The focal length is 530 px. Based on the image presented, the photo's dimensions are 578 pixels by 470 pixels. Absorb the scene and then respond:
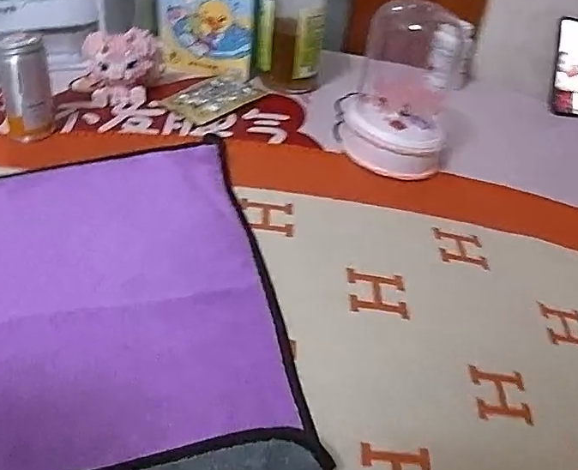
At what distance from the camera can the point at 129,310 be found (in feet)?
1.15

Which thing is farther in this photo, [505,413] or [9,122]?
[9,122]

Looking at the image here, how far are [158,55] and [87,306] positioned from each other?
1.135ft

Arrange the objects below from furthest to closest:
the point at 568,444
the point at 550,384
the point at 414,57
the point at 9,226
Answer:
the point at 414,57 > the point at 9,226 > the point at 550,384 > the point at 568,444

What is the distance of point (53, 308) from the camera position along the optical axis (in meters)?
0.34

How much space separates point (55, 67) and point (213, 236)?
16.43 inches

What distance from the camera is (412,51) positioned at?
0.46 meters

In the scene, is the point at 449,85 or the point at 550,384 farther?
the point at 449,85

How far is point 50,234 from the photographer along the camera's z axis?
397mm

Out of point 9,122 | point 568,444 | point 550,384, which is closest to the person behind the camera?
point 568,444

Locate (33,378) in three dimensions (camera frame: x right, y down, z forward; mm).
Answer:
(-164, 88, 300)

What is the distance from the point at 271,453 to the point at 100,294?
0.17m

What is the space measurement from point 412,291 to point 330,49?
0.52m

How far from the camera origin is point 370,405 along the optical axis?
1.070ft

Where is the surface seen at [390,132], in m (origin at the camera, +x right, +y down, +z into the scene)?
(0.099, -0.102, 0.501)

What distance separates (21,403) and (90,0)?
499 mm

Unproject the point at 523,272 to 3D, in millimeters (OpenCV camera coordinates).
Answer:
(215, 24, 448)

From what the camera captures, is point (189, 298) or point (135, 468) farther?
point (189, 298)

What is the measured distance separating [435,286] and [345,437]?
0.533 ft

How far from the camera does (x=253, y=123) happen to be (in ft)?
1.86

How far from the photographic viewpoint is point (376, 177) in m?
0.52

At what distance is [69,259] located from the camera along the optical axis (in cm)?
37.9

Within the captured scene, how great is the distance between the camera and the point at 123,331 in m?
0.34
